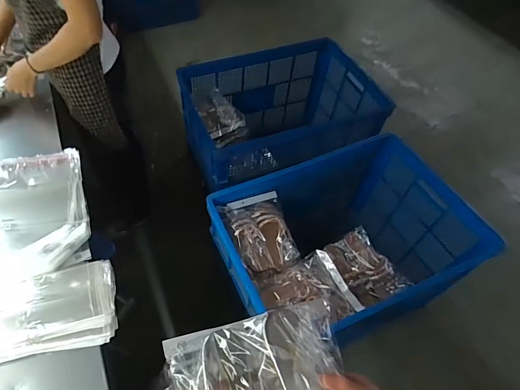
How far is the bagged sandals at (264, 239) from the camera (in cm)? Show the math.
Endpoints: (245, 198), (275, 271)
Actual size ≈ 26.4 cm
Apparent size = √((275 − 245)² + (271 − 198)²) = 79 px
Focal length ≈ 350 px
Distance = focal length × actual size / apparent size = 350 × 26.4 / 79 = 117.0 cm
